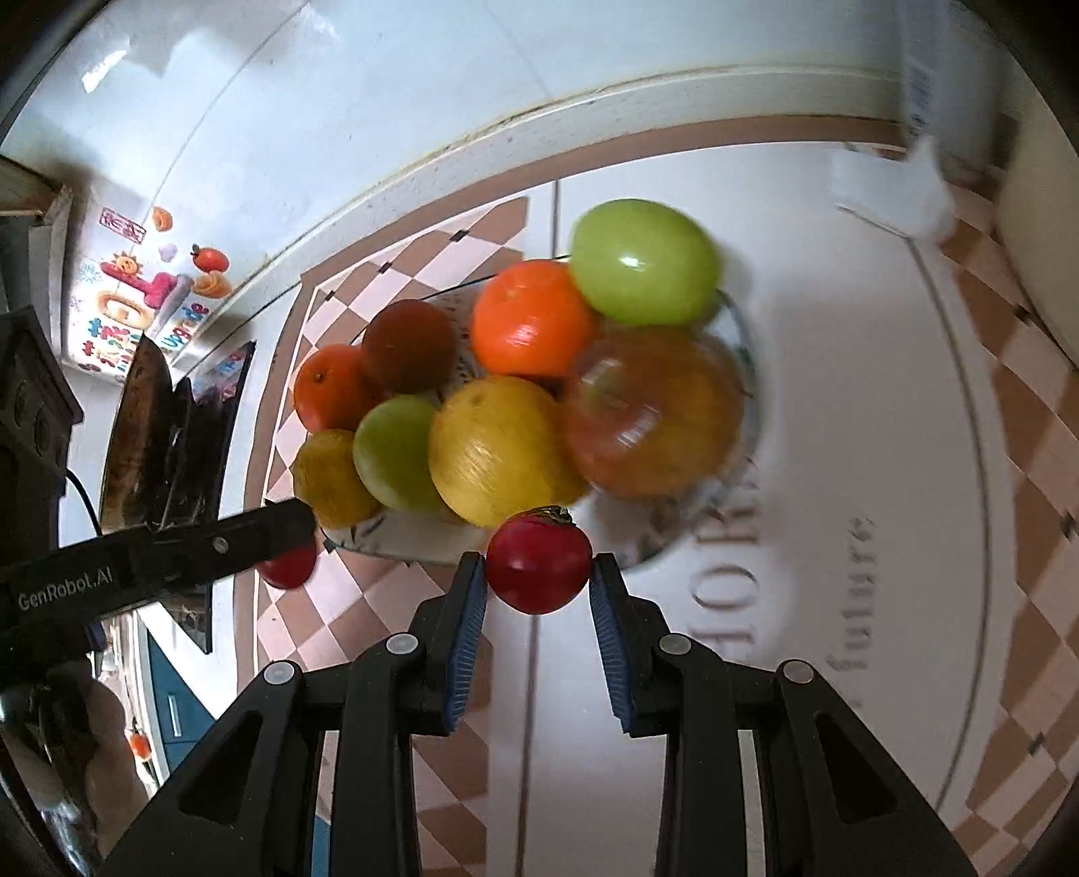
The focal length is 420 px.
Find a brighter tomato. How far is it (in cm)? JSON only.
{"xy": [540, 569], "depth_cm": 11.4}
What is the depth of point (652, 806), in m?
0.141
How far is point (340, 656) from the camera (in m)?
0.247
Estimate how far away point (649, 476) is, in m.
0.132
